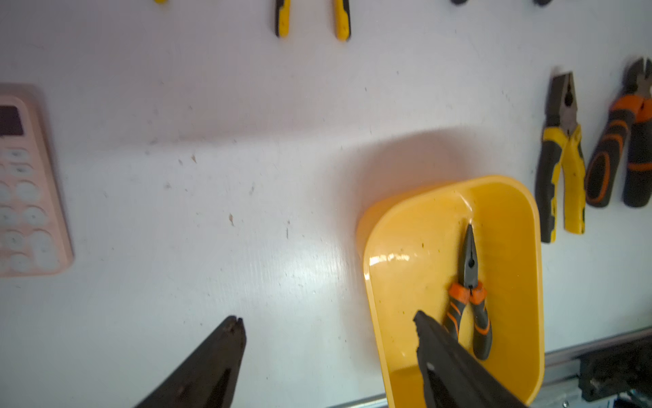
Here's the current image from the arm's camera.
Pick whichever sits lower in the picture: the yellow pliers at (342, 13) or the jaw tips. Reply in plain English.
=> The jaw tips are lower in the picture.
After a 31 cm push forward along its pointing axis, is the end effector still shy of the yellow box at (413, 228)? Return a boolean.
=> False
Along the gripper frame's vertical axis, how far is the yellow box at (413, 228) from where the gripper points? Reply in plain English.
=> The TCP, moving up or down in gripper coordinates to center on the yellow box at (413, 228), needs to go 5.1 cm down.
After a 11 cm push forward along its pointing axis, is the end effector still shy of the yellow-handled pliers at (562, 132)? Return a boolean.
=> True
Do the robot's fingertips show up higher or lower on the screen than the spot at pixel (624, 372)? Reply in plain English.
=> The robot's fingertips are higher in the shot.
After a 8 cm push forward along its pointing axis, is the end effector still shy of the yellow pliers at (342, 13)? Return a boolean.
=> True
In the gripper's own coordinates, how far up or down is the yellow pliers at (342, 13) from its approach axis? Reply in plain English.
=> Offset is 13.5 cm up.
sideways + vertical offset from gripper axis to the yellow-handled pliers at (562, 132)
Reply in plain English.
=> Move 25.5 cm right and 3.9 cm up to align with the yellow-handled pliers at (562, 132).
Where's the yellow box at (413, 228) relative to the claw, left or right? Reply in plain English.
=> Should be right.
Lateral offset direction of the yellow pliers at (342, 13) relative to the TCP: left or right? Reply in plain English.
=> I'm going with right.
